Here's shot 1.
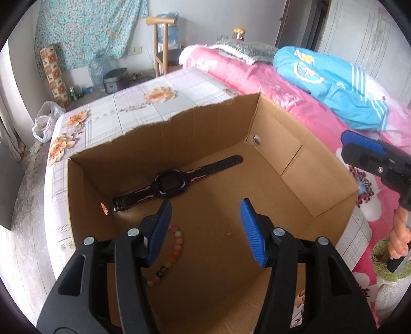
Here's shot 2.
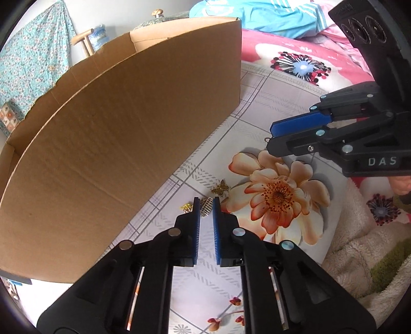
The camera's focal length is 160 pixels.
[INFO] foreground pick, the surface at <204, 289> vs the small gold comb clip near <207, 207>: the surface at <204, 289>
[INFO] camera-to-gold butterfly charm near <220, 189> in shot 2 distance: 139 mm
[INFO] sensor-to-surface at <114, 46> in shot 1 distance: 1149 mm
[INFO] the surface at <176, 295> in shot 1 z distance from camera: 148 mm
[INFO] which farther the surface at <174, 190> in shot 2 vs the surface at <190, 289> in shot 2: the surface at <174, 190> in shot 2
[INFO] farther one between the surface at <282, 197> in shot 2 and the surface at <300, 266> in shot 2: the surface at <282, 197> in shot 2
